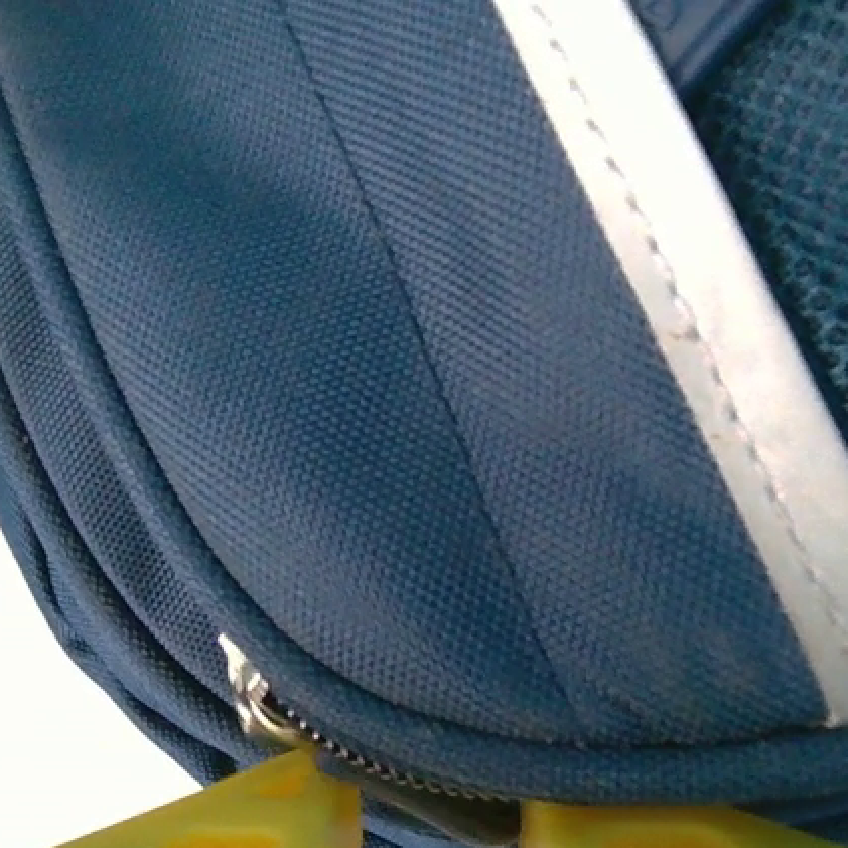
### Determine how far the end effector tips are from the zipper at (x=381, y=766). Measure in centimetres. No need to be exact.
2

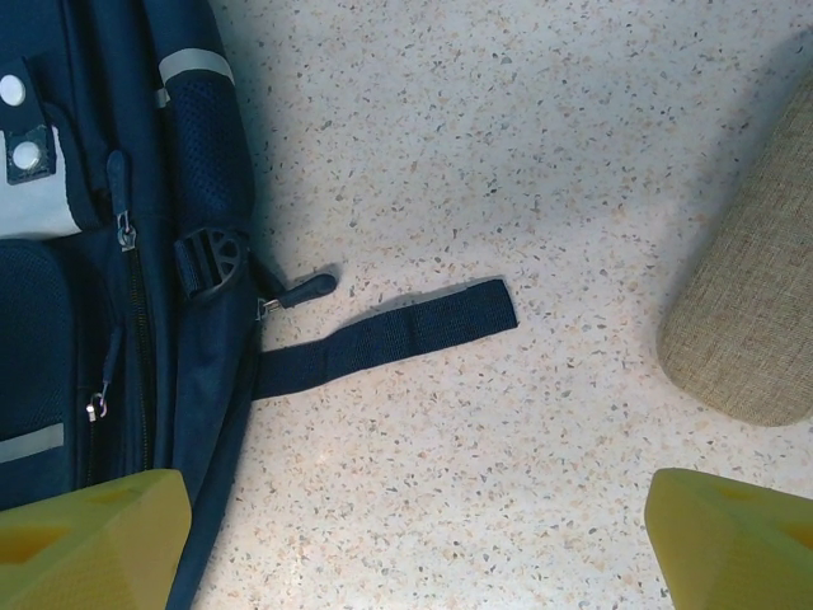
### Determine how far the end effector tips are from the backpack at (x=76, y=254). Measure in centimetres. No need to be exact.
23

